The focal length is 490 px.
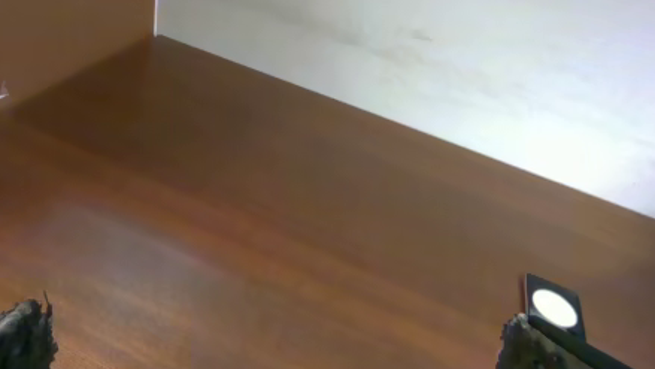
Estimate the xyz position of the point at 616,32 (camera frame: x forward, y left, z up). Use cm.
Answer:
(77.9, -44.9, 23.8)

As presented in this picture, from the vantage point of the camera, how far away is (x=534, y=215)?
0.821 m

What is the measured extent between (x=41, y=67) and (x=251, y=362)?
546 mm

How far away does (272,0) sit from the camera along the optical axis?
0.880 metres

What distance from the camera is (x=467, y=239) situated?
2.353ft

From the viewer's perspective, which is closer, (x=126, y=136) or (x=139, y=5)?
(x=126, y=136)

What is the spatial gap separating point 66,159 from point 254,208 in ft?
0.836

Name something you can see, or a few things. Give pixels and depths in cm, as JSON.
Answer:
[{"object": "round white light", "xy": [554, 302], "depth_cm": 65.6}, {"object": "white wall", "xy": [481, 61], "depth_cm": 85.2}]

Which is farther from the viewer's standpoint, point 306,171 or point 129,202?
point 306,171

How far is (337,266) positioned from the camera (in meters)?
0.597

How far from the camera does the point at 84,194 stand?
0.566m

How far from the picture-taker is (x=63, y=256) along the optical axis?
489 millimetres

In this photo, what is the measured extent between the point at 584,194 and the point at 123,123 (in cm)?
81.3

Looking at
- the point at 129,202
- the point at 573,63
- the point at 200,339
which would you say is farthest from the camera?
the point at 573,63

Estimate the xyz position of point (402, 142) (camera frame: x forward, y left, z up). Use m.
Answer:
(0.890, -0.133, 0.076)

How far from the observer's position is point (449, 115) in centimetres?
91.7

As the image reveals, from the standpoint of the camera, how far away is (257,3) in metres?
0.889

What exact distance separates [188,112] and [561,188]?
0.679m
